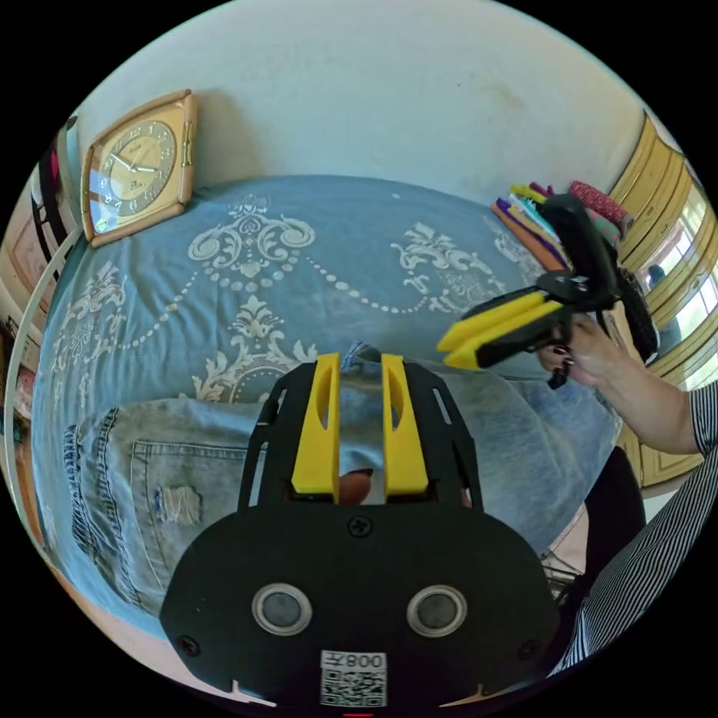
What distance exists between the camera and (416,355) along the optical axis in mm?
360

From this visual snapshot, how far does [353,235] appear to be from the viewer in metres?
0.474

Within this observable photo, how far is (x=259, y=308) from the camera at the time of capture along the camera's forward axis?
1.136 ft

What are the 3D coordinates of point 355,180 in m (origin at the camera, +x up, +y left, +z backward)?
(0.657, 0.012, -0.633)

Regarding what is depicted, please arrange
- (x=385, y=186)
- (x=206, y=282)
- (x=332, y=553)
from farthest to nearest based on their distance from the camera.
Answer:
1. (x=385, y=186)
2. (x=206, y=282)
3. (x=332, y=553)

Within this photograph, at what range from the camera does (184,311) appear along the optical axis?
1.033ft

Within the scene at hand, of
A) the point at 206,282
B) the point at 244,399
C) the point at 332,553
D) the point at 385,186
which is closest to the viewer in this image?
the point at 332,553

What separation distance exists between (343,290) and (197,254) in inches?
14.13

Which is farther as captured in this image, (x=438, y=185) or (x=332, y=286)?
(x=438, y=185)

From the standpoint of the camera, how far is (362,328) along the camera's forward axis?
0.366 meters

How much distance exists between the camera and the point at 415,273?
45.6 centimetres

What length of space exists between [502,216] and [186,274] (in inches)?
49.80

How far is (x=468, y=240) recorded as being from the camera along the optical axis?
592mm

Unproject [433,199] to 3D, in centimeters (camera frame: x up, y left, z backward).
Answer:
(63.1, -29.1, -68.5)

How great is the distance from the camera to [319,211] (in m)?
0.502

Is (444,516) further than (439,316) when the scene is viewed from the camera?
No

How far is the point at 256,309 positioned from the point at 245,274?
0.096 metres

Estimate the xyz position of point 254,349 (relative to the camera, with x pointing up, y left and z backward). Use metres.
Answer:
(0.016, 0.163, -0.314)

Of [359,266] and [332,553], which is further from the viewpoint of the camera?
[359,266]

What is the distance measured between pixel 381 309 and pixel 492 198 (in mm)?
1034

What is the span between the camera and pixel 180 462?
163mm

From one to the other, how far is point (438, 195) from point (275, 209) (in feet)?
2.241

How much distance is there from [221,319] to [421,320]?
363 millimetres
